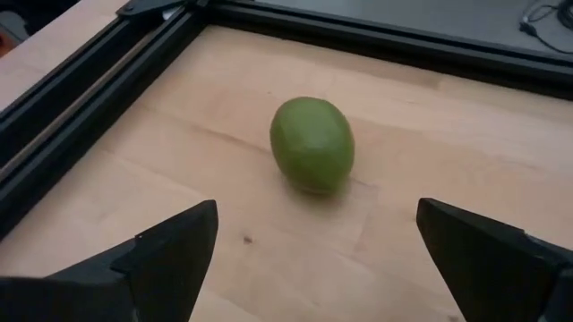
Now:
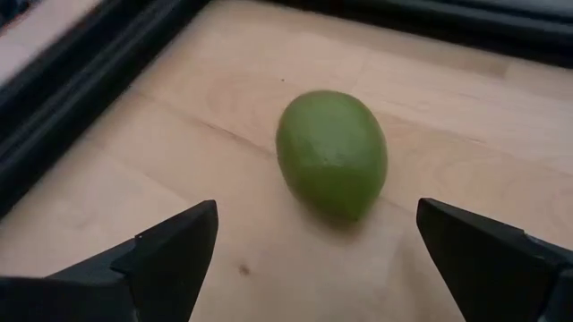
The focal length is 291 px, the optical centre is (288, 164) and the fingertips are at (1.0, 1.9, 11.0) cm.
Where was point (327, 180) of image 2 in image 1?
[311, 159]
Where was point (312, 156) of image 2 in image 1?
[299, 141]
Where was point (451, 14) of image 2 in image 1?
[397, 42]
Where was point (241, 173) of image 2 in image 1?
[238, 166]
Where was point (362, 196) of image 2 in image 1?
[337, 171]
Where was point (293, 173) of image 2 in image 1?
[283, 156]
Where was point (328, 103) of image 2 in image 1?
[309, 104]
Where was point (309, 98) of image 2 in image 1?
[295, 102]
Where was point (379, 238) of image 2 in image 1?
[352, 206]
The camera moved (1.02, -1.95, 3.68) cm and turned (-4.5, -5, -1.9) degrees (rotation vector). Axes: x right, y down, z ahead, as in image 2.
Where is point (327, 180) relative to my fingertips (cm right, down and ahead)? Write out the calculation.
In image 1: (311, 159)
Lens distortion: small
With the camera's turn undone = (311, 159) rotated by (4.5, 5, 1.9) degrees = (338, 137)
Shift in y = 137 − 180 = -43 px
Pixels from centre = 137 − 164 = -27 px
Depth = (focal length × move down − pixels from centre × move ahead) ÷ shift = (291 × (-1.95) − (-27) × 3.68) ÷ (-43) = (-567.45 − (-99.36)) ÷ (-43) = -468.09 ÷ (-43) = 10.9 cm
Right of the camera = (x − centre x) × depth ÷ focal length = (327 − 288) × 10.9 ÷ 291 = 1.5 cm
Down from the camera = (y − centre y) × depth ÷ focal length = (180 − 164) × 10.9 ÷ 291 = 0.6 cm
From the fingertips = (right, down, depth) − fingertips = (1.5, 0.6, 10.9) − (1.0, 1.9, 11.0) = (0.5, -1.3, -0.1) cm
Between the fingers? maybe
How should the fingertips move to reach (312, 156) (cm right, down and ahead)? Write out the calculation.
In image 1: (299, 141)
Lens distortion: small
With the camera's turn undone = (299, 141) rotated by (4.5, 5, 1.9) degrees = (326, 118)
Shift in y = 118 − 156 = -38 px
Pixels from centre = 118 − 164 = -46 px
Depth = (focal length × move down − pixels from centre × move ahead) ÷ shift = (291 × (-1.95) − (-46) × 3.68) ÷ (-38) = (-567.45 − (-169.28)) ÷ (-38) = -398.17 ÷ (-38) = 10.5 cm
Right of the camera = (x − centre x) × depth ÷ focal length = (312 − 288) × 10.5 ÷ 291 = 0.9 cm
Down from the camera = (y − centre y) × depth ÷ focal length = (156 − 164) × 10.5 ÷ 291 = -0.3 cm
From the fingertips = (right, down, depth) − fingertips = (0.9, -0.3, 10.5) − (1.0, 1.9, 11.0) = (-0.1, -2.2, -0.5) cm
Between the fingers? no
